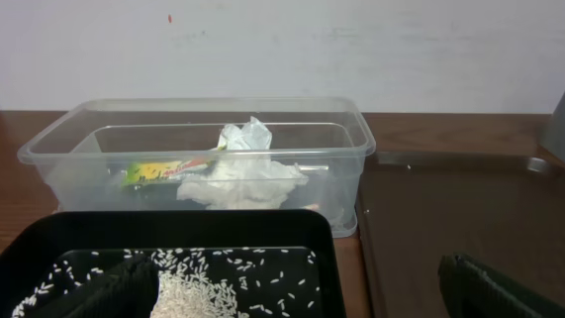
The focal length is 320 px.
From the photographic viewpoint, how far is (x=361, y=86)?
0.596 meters

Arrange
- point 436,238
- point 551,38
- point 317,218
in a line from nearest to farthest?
point 317,218
point 436,238
point 551,38

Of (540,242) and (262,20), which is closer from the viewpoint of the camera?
(540,242)

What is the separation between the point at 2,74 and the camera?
1.984ft

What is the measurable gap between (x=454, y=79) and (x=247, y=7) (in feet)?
1.302

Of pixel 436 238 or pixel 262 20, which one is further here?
pixel 262 20

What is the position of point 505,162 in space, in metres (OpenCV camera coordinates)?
(0.323, 0.006, 0.448)

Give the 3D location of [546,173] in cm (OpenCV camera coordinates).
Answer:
(36.6, 2.1, 42.5)

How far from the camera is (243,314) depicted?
261mm

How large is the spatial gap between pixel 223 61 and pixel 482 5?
1.493ft

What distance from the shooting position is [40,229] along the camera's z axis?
299mm

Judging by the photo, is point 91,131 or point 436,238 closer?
point 436,238

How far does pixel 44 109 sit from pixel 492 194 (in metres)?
0.779

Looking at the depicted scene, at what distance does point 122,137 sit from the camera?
0.406 meters

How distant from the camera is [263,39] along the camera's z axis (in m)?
0.558

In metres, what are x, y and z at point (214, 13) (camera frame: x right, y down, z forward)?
(-0.114, -0.244, 0.540)

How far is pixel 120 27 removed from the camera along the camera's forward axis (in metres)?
0.556

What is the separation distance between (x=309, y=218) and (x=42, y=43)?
58.0 cm

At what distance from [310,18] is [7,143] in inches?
20.72

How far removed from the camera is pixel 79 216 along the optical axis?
31.0 cm

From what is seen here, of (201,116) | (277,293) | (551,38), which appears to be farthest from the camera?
(551,38)

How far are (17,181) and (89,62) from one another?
10.09 inches

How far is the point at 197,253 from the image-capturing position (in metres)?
0.318
